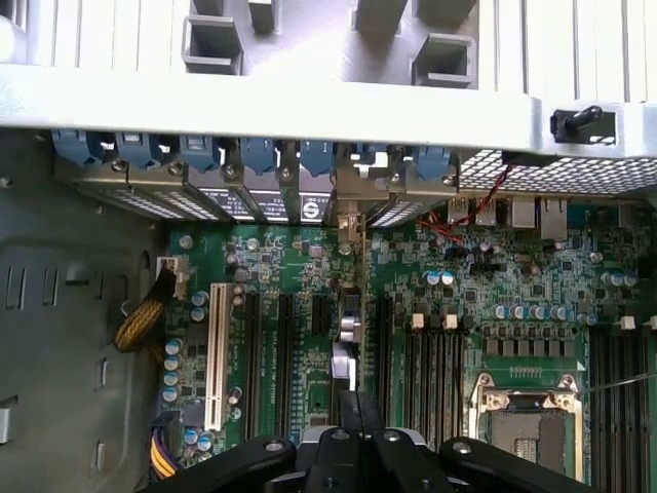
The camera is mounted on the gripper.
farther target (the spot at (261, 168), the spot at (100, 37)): The spot at (100, 37).
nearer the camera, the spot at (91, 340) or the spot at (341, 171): The spot at (341, 171).
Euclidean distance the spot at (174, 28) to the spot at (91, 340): 9 in.
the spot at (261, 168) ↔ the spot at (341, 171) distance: 1 in.
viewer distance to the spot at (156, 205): 8 in.
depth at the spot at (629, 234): 11 in.
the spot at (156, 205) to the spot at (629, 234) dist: 12 in.
